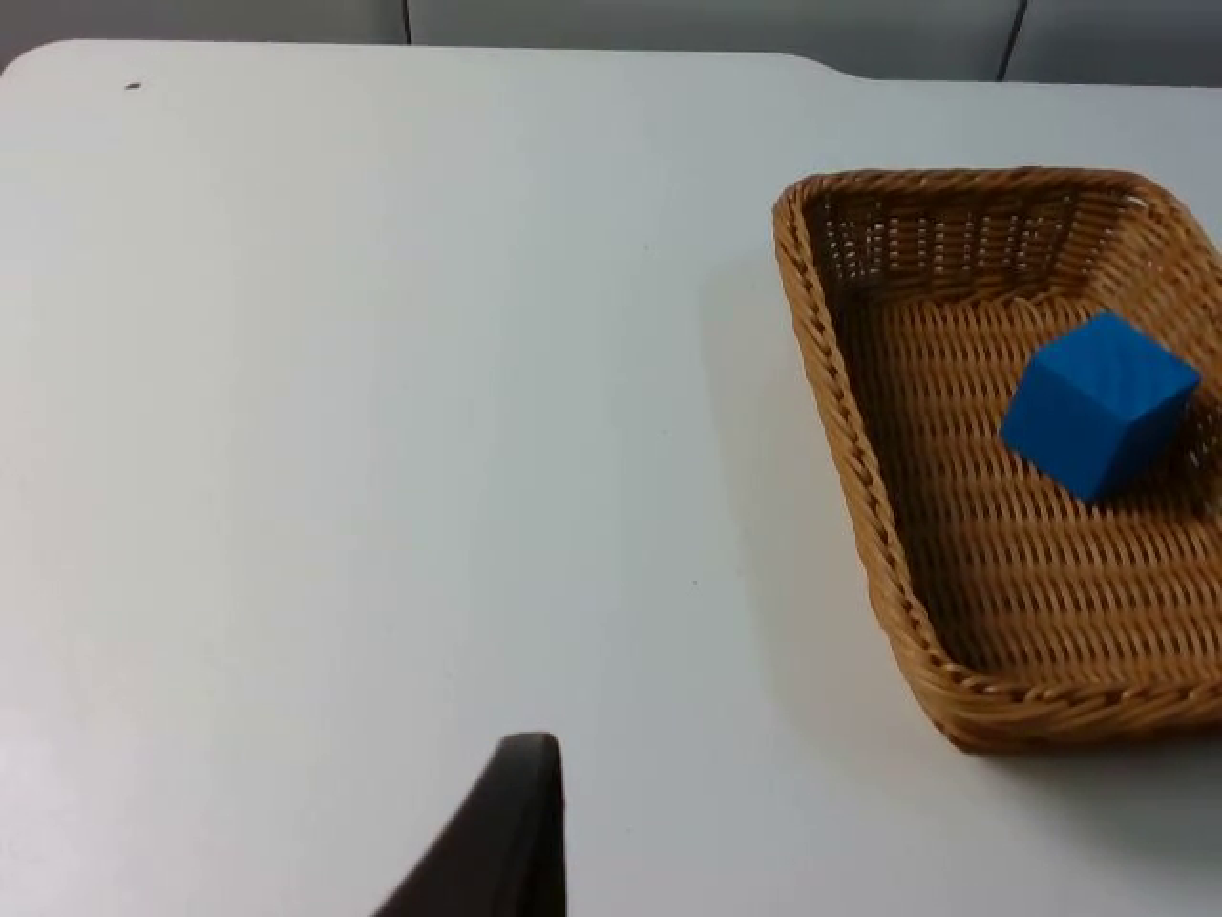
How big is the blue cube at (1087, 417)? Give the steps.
Actual span ≈ 6.9 cm
Edges: (1049, 474), (1145, 336)
Span in pixels = √((1145 - 1049)² + (474 - 336)²) = 168 px
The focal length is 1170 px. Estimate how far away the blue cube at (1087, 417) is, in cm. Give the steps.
Depth = focal length × actual span / span in pixels = 1170 × 6.9 / 168 = 48.1 cm
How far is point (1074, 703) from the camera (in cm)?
38.4
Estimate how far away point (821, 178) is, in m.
0.566
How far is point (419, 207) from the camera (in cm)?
65.2
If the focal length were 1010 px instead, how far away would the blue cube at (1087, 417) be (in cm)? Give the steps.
Depth = focal length × actual span / span in pixels = 1010 × 6.9 / 168 = 41.5 cm
